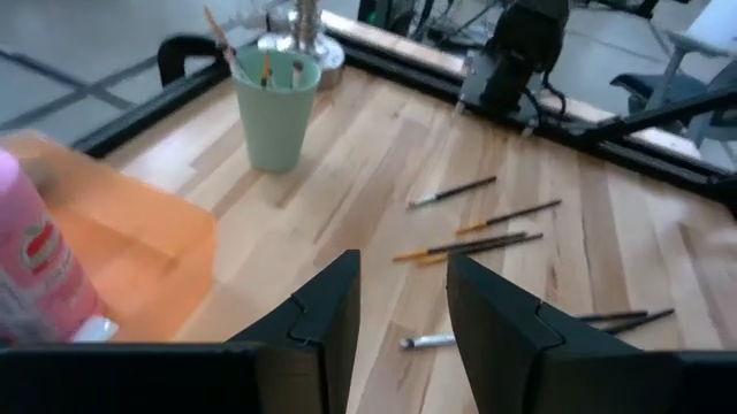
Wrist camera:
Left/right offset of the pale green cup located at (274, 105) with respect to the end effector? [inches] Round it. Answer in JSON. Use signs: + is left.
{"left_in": 4}
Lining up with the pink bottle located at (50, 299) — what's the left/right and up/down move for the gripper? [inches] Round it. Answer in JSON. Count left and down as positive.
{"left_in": 8, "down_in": 2}
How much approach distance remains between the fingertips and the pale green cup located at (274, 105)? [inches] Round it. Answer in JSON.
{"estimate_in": 10}
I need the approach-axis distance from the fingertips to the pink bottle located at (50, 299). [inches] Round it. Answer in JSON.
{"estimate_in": 3}
